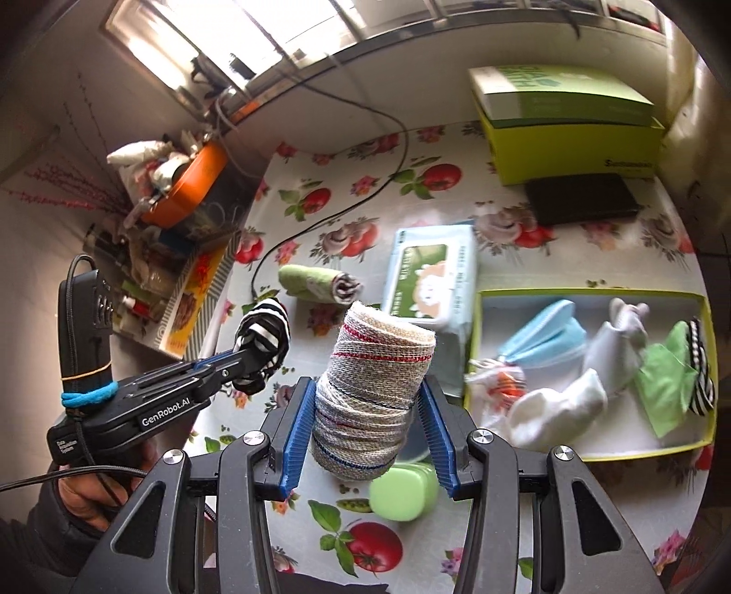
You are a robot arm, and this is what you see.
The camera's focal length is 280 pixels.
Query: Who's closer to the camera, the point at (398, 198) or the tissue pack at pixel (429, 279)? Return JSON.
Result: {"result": "tissue pack at pixel (429, 279)"}
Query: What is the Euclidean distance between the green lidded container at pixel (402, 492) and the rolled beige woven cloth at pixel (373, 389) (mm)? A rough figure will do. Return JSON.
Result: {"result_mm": 149}
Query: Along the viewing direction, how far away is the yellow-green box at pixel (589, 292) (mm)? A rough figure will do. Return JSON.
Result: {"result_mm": 204}
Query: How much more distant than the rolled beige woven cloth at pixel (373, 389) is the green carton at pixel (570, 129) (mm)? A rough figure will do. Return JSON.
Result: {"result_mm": 113}
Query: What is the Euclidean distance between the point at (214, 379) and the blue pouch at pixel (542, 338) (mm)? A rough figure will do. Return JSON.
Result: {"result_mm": 262}
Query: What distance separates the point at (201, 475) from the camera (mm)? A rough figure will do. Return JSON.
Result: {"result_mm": 61}
